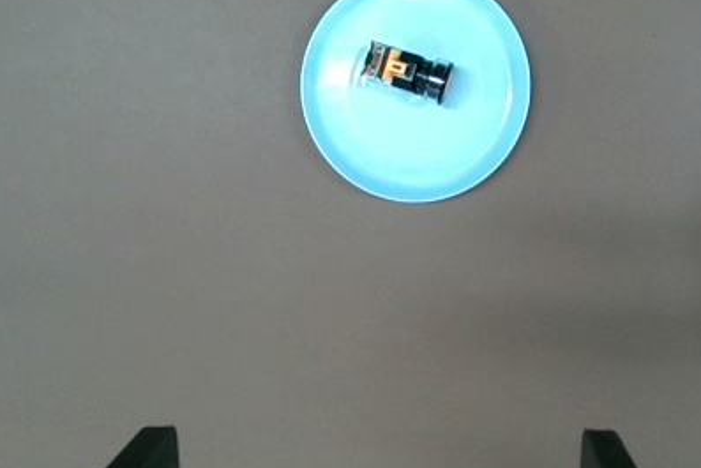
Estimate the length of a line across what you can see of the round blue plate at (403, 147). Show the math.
Actual span ~ 18.6 cm
Edges: (301, 86), (530, 86)
Apparent span = 530 - 301 = 229 px
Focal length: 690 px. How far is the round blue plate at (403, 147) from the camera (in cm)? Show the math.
Depth = focal length * actual span / apparent span = 690 * 18.6 / 229 = 56.0 cm
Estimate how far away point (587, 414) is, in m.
0.598
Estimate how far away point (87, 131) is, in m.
0.580
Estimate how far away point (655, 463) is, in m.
0.602
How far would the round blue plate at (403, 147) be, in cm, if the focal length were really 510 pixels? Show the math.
Depth = focal length * actual span / apparent span = 510 * 18.6 / 229 = 41.4 cm
